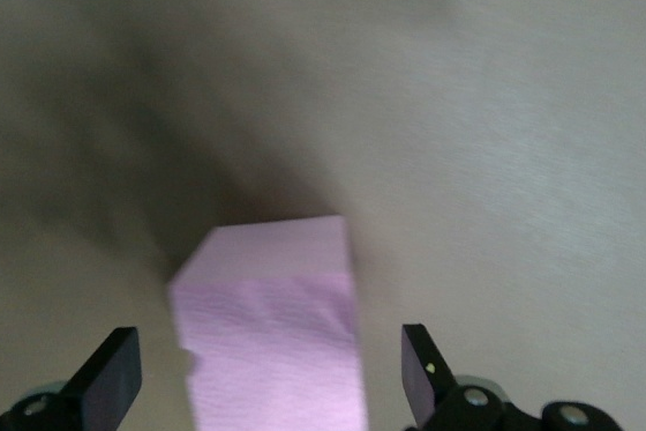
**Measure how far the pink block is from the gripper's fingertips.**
Roughly 3.2 centimetres

